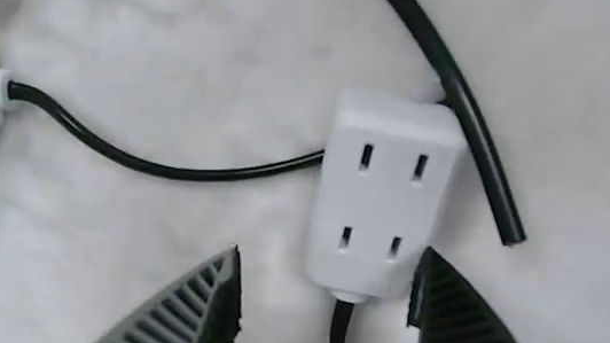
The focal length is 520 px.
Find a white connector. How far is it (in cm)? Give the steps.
Location: (395, 148)
Edges: (322, 183), (439, 216)
Size in pixels = √((439 - 322)² + (216 - 183)²) = 122 px
Actual size ≈ 2.9 cm
Distance = focal length × actual size / size in pixels = 520 × 2.9 / 122 = 12.4 cm
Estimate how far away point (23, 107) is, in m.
0.15
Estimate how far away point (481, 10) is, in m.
0.12
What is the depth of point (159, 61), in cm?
13.7
